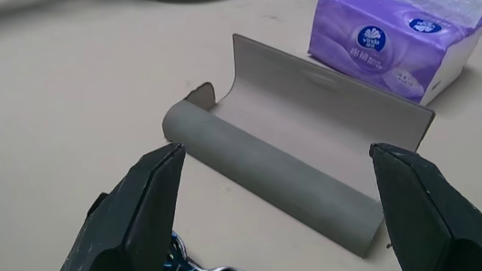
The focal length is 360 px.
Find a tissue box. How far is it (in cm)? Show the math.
Position in the image: (375, 38)
Edges: (313, 24), (465, 63)
Apparent size = √((465 − 313)² + (63 − 24)²) = 157 px
Physical size ≈ 13.6 cm
Distance from the camera = focal length × physical size ÷ apparent size = 360 × 13.6 ÷ 157 = 31.2 cm
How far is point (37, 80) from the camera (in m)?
0.30
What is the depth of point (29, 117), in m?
0.27
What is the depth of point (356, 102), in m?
0.24
